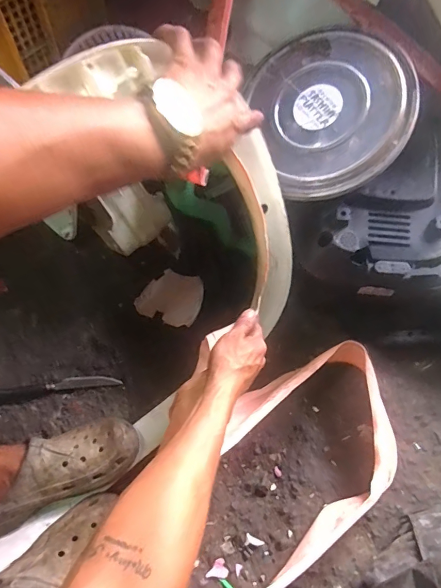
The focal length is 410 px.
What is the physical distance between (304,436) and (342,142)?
45.4cm

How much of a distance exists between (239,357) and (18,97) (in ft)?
1.130

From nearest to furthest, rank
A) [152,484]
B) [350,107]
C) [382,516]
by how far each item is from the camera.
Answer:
[152,484] → [350,107] → [382,516]

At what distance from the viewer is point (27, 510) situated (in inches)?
21.67

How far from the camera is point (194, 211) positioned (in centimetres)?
67.5

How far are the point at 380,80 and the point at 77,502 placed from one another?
701mm

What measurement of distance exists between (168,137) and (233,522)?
1.856ft

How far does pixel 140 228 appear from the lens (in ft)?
2.164

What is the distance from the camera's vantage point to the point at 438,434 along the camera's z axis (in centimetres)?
67.0

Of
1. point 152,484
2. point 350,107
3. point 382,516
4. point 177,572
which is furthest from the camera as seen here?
point 382,516

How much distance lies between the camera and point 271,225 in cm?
58.6

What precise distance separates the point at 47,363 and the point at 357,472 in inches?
21.45

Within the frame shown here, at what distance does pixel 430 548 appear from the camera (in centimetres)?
53.1

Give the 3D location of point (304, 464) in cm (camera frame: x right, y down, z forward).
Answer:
(14.0, 28.4, 64.9)

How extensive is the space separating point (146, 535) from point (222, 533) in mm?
337

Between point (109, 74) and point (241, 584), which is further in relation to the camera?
point (241, 584)

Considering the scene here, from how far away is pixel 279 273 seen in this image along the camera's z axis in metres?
0.637

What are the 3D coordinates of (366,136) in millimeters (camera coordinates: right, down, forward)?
(185, -195, 536)

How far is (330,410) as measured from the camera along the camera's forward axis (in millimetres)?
694

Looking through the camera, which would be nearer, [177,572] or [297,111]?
[177,572]

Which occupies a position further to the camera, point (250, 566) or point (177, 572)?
point (250, 566)

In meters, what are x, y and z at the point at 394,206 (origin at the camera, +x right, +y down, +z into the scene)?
(0.248, -0.122, 0.591)

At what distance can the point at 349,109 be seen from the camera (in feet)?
1.822
